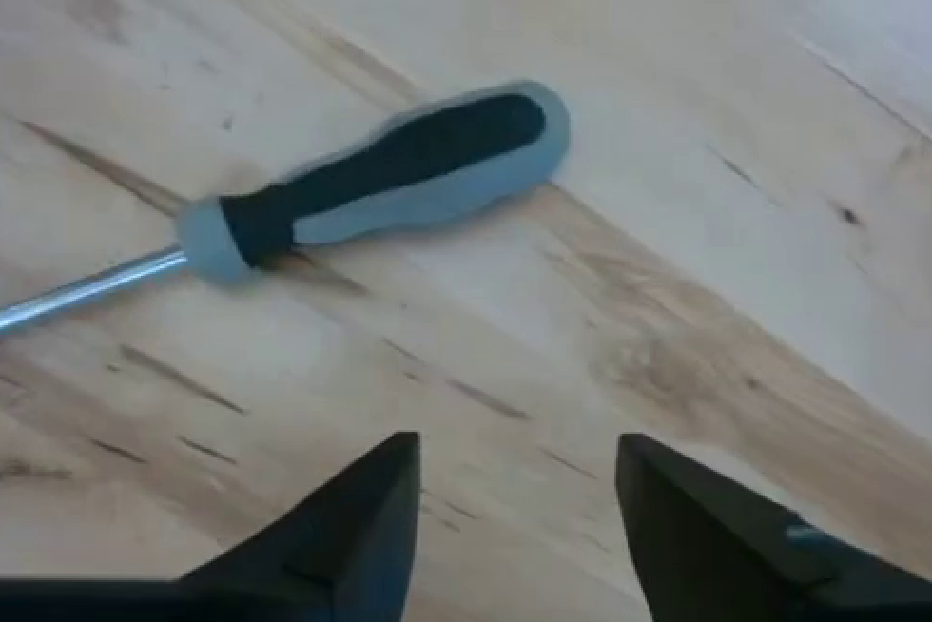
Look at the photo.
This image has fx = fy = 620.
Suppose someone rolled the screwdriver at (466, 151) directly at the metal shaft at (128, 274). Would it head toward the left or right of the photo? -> left
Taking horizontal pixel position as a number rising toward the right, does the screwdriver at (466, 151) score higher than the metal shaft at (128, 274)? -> yes
